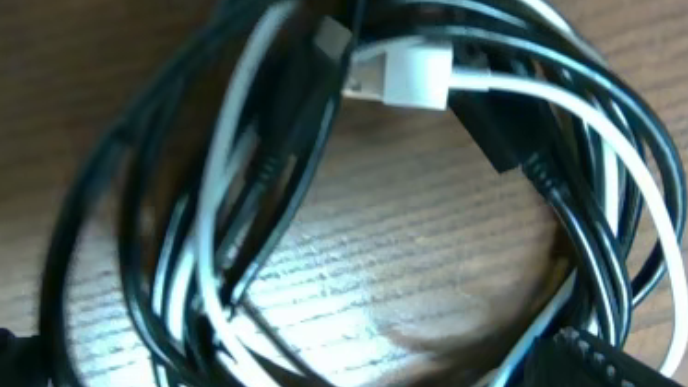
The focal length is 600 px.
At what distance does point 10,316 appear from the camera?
0.414ft

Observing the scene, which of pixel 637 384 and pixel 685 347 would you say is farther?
pixel 685 347

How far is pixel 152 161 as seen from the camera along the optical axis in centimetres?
12.1

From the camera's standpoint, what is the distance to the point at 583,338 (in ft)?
0.317

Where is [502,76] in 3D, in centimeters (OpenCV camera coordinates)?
(3.3, -2.4, 12.6)

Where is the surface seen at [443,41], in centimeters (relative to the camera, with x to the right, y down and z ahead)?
(2.0, -3.1, 12.0)

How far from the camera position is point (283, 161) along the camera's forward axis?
11.8 cm

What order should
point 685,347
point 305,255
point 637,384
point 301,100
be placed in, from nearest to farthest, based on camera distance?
point 637,384, point 301,100, point 305,255, point 685,347

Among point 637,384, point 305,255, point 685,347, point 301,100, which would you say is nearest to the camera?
point 637,384

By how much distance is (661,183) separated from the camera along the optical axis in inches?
6.18

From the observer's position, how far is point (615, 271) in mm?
142

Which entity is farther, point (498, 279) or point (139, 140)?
point (498, 279)

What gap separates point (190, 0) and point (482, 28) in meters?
0.060

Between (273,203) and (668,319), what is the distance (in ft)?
0.377

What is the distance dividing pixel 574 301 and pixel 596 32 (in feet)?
0.216

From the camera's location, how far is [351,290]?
145mm

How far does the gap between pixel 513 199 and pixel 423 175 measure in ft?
0.080

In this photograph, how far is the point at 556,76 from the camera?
0.133 meters

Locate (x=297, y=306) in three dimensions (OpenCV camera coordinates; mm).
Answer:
(-11, 26, 142)

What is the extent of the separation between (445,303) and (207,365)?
0.195 ft

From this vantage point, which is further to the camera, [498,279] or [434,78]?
[498,279]

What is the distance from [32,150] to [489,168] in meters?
0.104

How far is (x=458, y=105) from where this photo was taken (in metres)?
0.129
